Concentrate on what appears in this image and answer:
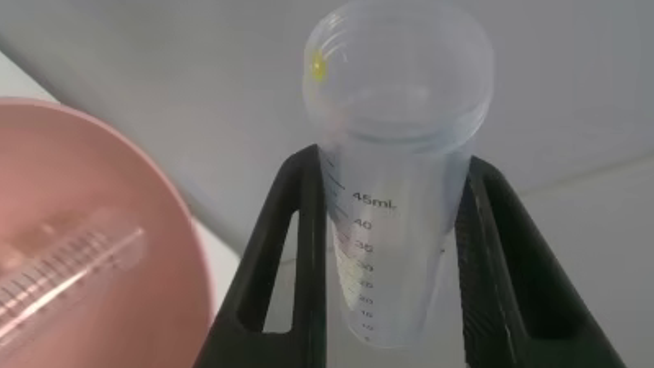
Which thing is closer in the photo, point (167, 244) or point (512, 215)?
point (512, 215)

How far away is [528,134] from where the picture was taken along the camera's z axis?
29.2cm

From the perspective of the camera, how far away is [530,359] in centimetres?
7.5

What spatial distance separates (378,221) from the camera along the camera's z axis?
121mm

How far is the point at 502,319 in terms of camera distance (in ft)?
0.27

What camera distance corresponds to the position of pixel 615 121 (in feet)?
0.92

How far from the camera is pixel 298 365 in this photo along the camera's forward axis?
2.95 inches

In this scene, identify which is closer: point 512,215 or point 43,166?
point 512,215

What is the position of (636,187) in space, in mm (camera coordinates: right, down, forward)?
(188, 2, 313)

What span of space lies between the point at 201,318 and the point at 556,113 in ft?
0.69

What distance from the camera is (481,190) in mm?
109

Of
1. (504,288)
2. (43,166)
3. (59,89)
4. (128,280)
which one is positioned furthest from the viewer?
(59,89)

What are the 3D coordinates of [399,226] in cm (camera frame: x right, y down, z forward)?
(1.7, 1.0, 12.1)

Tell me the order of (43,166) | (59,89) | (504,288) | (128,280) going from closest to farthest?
(504,288), (43,166), (128,280), (59,89)

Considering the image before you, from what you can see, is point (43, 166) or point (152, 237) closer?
point (43, 166)

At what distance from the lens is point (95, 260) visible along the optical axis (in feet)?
0.79

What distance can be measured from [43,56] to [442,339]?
376mm

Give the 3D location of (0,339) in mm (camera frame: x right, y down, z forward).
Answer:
(-126, 60, 208)

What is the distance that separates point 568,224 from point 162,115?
0.26 meters

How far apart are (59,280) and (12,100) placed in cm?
7.8

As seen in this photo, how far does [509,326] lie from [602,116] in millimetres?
239

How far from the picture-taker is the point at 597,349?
7.5cm

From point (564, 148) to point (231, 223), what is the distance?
22.3cm
